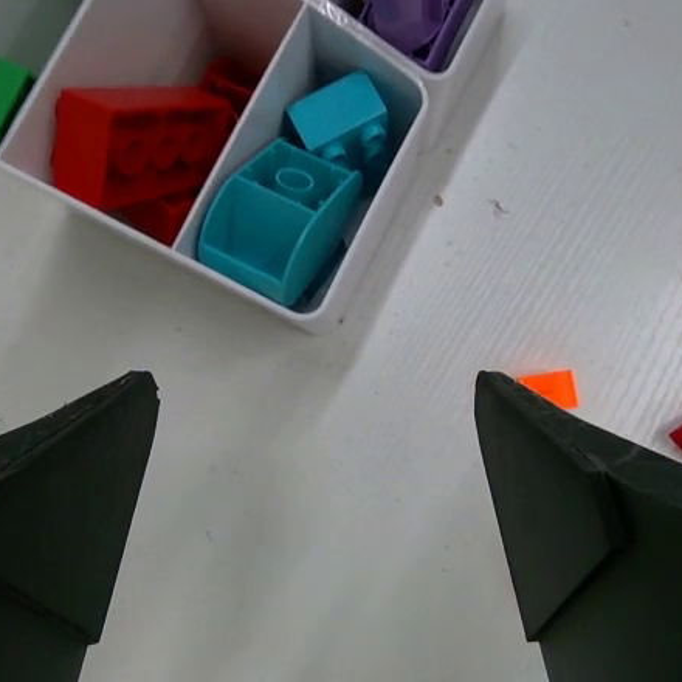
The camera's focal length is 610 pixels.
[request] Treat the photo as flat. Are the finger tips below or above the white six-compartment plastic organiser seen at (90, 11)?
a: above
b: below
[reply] b
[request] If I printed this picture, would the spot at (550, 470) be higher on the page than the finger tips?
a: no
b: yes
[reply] a
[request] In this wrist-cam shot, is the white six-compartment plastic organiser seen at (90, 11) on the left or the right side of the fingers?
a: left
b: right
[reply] a
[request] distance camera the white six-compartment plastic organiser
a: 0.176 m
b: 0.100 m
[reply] a
